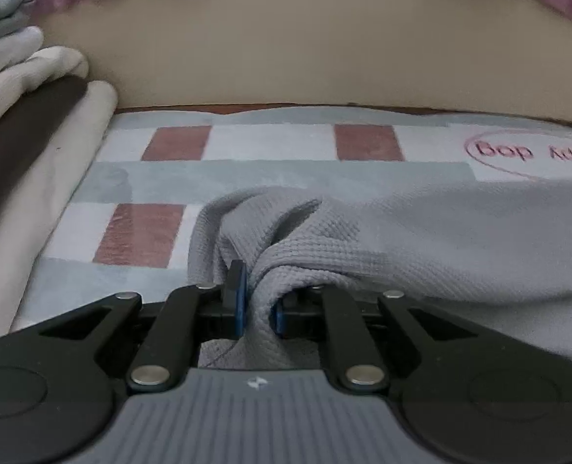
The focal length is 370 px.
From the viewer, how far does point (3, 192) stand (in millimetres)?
240

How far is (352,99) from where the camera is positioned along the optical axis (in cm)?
42.1

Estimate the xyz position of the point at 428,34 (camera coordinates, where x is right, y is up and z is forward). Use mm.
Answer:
(166, 216, 346)

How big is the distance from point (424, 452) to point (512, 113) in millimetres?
496

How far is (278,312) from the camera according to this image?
0.11 metres

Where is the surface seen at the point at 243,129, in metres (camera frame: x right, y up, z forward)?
(-0.048, 0.116, 0.400)

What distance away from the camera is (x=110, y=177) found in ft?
1.17

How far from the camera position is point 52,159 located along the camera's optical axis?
1.034 feet

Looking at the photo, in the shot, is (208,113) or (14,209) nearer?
(14,209)

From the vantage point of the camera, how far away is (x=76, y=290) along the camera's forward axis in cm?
26.6

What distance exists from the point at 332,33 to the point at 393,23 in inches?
2.77

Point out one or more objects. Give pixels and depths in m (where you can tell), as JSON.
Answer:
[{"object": "light grey waffle-knit garment", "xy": [446, 238]}, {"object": "checked mat", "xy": [133, 185], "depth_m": 0.347}]

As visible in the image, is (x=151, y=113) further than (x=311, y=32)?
Yes

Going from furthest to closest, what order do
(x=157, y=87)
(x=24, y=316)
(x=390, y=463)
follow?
(x=157, y=87)
(x=24, y=316)
(x=390, y=463)

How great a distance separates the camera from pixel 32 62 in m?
0.27

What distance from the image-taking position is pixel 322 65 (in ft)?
1.28

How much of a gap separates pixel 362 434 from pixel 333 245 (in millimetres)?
88

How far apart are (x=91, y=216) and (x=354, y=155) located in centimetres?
27.2
